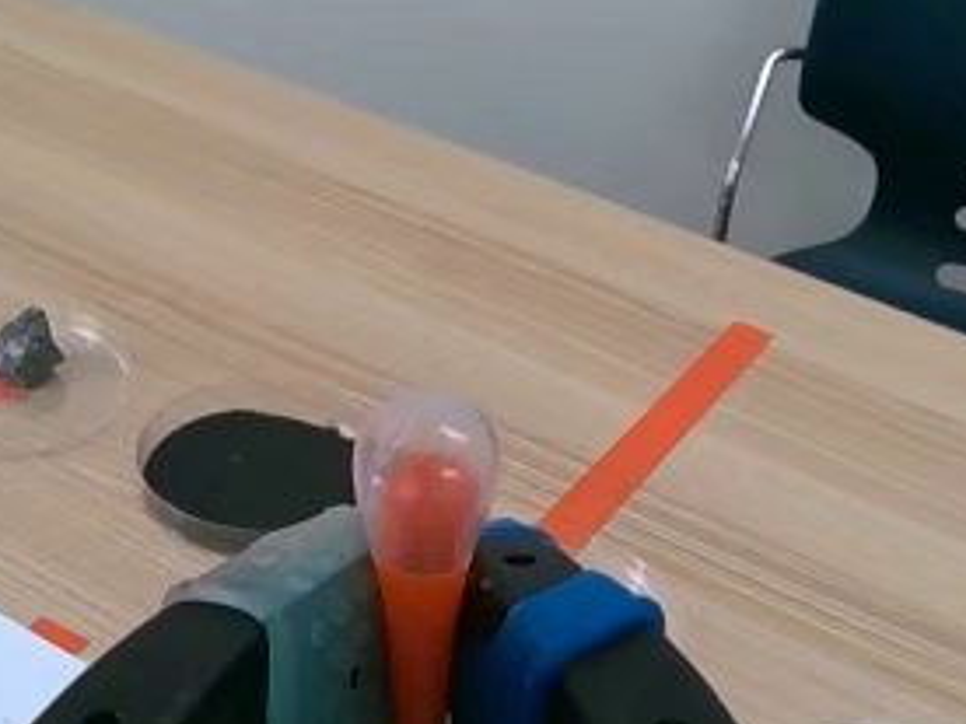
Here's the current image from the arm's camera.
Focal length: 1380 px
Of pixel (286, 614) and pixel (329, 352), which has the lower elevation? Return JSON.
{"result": "pixel (329, 352)"}
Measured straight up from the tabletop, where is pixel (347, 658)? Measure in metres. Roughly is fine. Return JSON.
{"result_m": 0.25}
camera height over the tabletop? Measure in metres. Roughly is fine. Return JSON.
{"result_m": 0.32}
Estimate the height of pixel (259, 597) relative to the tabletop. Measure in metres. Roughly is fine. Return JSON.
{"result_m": 0.25}
